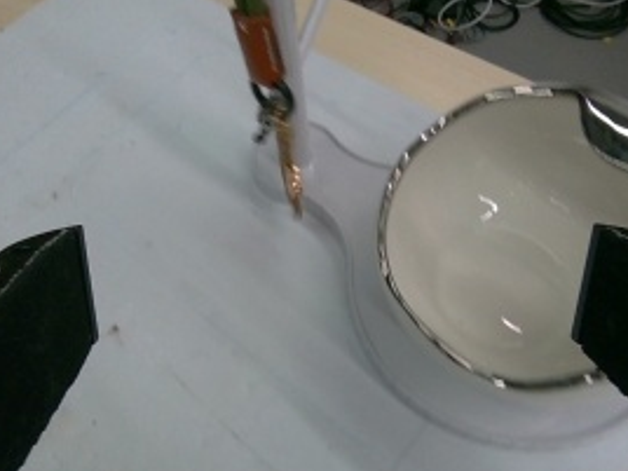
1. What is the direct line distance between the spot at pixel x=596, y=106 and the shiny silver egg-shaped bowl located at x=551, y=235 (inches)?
3.4 inches
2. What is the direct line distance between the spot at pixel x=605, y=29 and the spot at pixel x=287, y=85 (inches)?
51.6 inches
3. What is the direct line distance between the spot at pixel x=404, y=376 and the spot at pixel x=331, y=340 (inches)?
1.8 inches
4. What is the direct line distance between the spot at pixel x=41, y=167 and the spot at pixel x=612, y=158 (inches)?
13.6 inches
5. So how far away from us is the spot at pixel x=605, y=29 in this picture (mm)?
1262 millimeters
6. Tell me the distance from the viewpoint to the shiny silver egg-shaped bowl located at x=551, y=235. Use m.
0.268 meters
